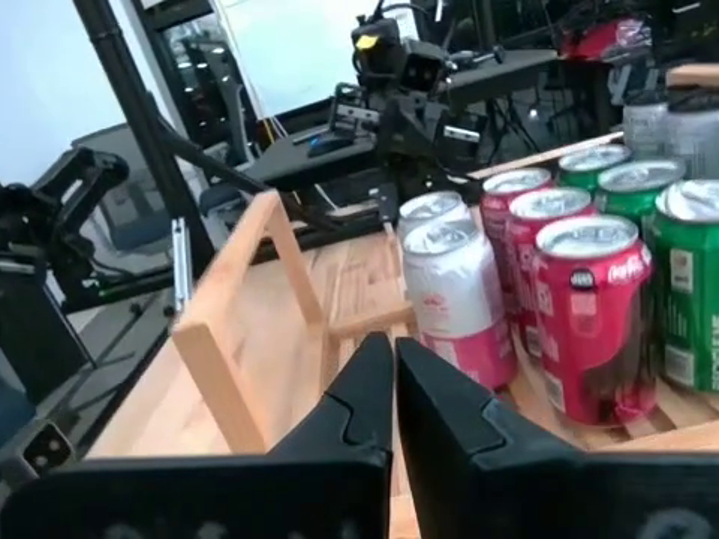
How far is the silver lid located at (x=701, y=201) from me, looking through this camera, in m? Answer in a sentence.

The camera sees the silver lid located at (x=701, y=201) at a depth of 0.269 m.

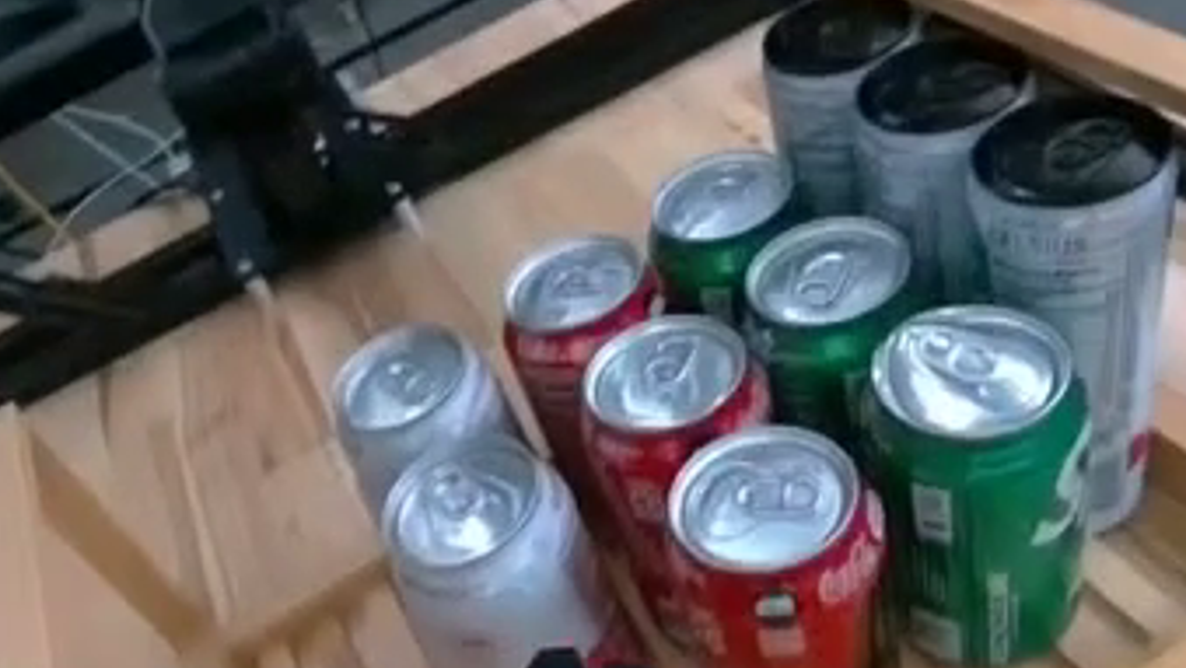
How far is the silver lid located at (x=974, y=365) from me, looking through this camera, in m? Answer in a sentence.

The camera sees the silver lid located at (x=974, y=365) at a depth of 0.327 m.

